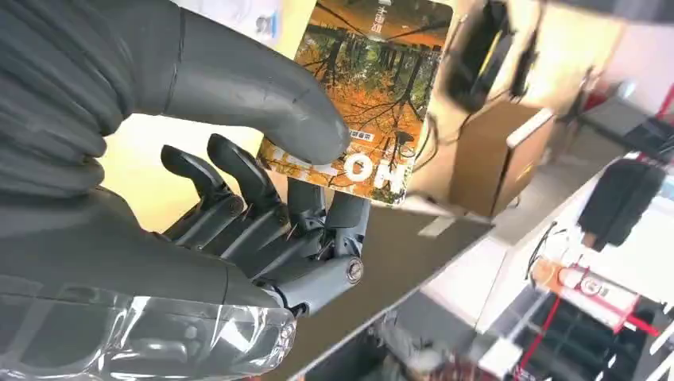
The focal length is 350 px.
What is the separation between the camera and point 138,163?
1.152ft

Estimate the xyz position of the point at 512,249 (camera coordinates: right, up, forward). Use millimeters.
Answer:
(295, -97, 579)

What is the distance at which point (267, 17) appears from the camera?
365mm

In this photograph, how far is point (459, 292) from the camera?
679mm

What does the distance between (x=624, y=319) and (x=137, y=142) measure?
0.926 meters

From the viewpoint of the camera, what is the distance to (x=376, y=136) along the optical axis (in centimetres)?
12.5

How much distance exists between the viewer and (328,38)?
0.431 feet

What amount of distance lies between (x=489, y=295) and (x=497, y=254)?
0.092 metres

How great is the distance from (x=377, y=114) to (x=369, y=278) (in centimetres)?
28.3

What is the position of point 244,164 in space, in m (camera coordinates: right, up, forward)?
(-0.042, 0.013, 0.154)

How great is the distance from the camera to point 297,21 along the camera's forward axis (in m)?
0.395

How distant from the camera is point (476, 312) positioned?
2.176 ft

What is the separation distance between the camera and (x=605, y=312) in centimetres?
72.2

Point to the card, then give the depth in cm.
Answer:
[373,88], 12.7 cm
